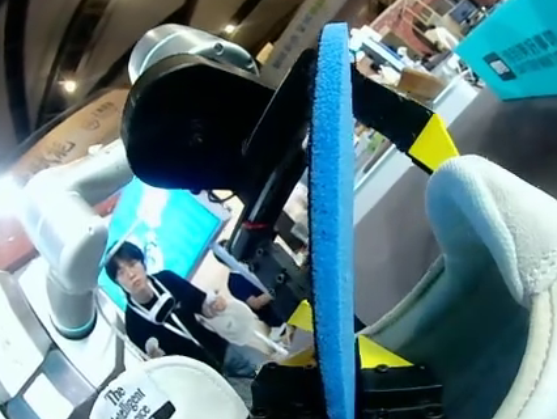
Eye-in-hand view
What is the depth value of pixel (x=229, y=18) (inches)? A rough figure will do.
208 in.
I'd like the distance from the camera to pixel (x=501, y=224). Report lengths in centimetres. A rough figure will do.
6 cm.
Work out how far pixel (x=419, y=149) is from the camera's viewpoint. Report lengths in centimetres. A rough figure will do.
11 cm.
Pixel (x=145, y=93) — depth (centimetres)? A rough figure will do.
10 cm.
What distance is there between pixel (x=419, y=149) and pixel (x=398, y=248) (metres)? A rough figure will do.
0.32 m.
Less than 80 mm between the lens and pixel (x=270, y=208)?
Nope.
